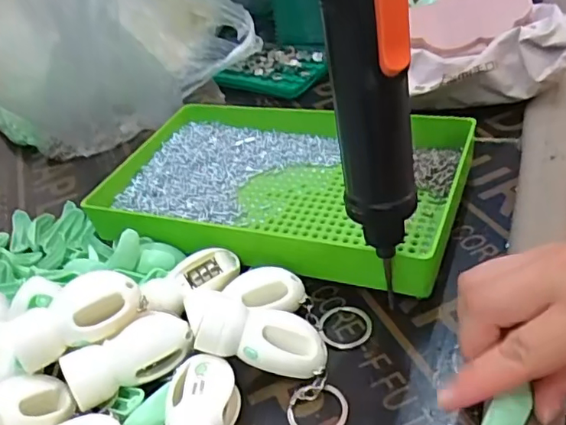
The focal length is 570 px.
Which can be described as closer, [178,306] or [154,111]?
[178,306]

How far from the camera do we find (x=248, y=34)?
594 mm

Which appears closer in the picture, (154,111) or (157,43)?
(154,111)

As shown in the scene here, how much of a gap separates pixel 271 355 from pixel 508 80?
0.29m

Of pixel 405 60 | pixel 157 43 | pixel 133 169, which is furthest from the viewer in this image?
pixel 157 43

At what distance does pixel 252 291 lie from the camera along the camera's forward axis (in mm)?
314

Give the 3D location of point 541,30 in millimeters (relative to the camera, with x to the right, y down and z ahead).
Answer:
(195, -138, 430)

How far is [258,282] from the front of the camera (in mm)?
321

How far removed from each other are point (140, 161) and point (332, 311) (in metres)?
0.21

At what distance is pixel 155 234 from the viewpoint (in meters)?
0.37

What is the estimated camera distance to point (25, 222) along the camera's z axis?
0.44 m

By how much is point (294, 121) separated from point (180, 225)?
0.469 feet

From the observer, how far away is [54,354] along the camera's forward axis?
0.944 ft

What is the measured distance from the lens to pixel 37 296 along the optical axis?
1.009 feet

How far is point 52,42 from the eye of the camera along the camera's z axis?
0.40 meters

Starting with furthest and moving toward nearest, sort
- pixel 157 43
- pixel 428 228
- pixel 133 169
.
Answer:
1. pixel 157 43
2. pixel 133 169
3. pixel 428 228

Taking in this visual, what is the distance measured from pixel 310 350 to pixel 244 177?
0.18m

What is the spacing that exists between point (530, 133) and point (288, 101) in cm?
22.4

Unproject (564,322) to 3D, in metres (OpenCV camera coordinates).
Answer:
(0.114, 0.045, 0.229)

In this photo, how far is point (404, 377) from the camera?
287 millimetres

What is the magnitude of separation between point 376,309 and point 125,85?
0.28 meters

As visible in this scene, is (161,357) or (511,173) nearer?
(161,357)

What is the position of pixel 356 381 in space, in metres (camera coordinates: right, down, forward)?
(0.038, 0.086, 0.291)
